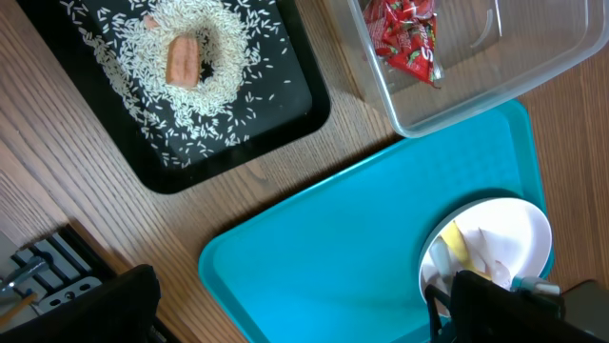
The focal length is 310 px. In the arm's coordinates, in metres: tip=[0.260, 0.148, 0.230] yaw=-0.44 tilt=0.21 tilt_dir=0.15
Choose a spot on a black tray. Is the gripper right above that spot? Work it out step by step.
Black tray: at (286, 122)
Going straight down, the gripper lands at: (265, 128)
Offset right in the image ≈ 0.023 m
Offset up in the image ≈ 0.006 m
Image right, in the arm's axes = (cos(yaw), sin(yaw)) = (cos(-0.44), sin(-0.44)) = (0.905, -0.426)
Image up, in the arm's axes = (-sin(yaw), cos(yaw)) = (0.426, 0.905)
Move = offset right × image right + offset up × image up = 0.023 × (0.905, -0.426) + 0.006 × (0.426, 0.905) = (0.023, -0.004) m
New position = tip + move = (0.260, 0.148) + (0.023, -0.004) = (0.283, 0.144) m
Distance to move = √(0.023² + (-0.004)²) = 0.023 m
Lined up (within 0.02 m)? 0.023 ≥ 0.02, so no
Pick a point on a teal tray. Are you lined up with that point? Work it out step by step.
Teal tray: at (309, 272)
Going straight down, the gripper lands at: (265, 128)
Offset right in the image ≈ 0.050 m
Offset up in the image ≈ -0.181 m
Image right, in the arm's axes = (cos(yaw), sin(yaw)) = (cos(-0.44), sin(-0.44)) = (0.905, -0.426)
Image up, in the arm's axes = (-sin(yaw), cos(yaw)) = (0.426, 0.905)
Move = offset right × image right + offset up × image up = 0.050 × (0.905, -0.426) + (-0.181) × (0.426, 0.905) = (-0.032, -0.185) m
New position = tip + move = (0.260, 0.148) + (-0.032, -0.185) = (0.228, -0.037) m
Distance to move = √((-0.032)² + (-0.185)²) = 0.188 m
Lined up (within 0.02 m)? 0.188 ≥ 0.02, so no
